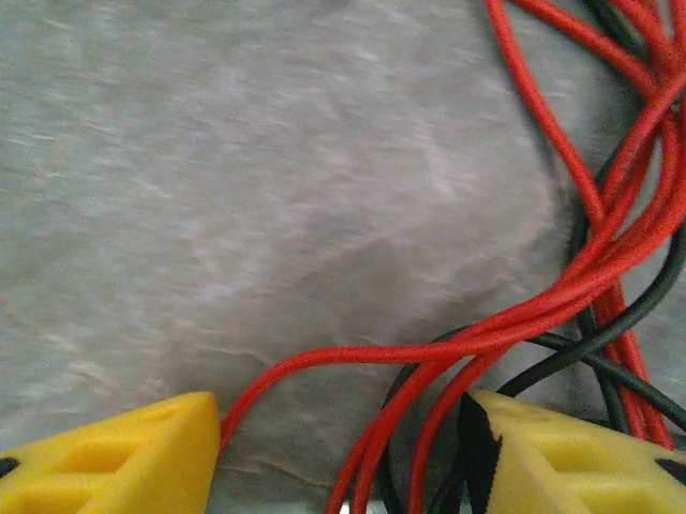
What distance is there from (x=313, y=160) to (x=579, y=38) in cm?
6.8

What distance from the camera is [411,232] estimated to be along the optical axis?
0.097 meters

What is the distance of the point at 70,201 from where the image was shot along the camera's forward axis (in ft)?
0.313

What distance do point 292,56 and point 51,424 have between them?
101mm

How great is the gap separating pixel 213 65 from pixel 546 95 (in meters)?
0.077

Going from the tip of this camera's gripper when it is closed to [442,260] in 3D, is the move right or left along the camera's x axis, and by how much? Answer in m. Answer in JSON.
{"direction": "right", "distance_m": 0.023}

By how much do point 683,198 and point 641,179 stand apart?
0.047 feet

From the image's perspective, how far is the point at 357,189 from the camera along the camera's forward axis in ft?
0.318

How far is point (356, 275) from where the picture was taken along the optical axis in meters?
0.097

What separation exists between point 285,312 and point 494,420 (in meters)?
0.049

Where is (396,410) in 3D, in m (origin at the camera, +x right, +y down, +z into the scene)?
(0.012, 0.032, 0.088)

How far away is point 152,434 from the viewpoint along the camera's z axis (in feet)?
0.238

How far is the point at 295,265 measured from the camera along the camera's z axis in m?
0.097

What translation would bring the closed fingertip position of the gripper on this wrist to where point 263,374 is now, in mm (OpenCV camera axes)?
(-18, -8, 2)

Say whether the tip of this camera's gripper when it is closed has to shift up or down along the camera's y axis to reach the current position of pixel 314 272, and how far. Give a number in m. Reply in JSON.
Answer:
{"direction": "up", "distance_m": 0.031}

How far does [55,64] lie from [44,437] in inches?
3.36

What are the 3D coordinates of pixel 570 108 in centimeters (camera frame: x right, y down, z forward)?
(5.4, -3.5, 9.8)

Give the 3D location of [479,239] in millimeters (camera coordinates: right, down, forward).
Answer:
(33, -4, 98)

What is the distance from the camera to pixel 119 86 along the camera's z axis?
0.095 meters

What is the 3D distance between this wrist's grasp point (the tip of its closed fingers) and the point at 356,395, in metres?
0.006

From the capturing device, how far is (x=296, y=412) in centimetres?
9.7

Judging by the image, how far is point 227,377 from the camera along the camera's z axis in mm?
97
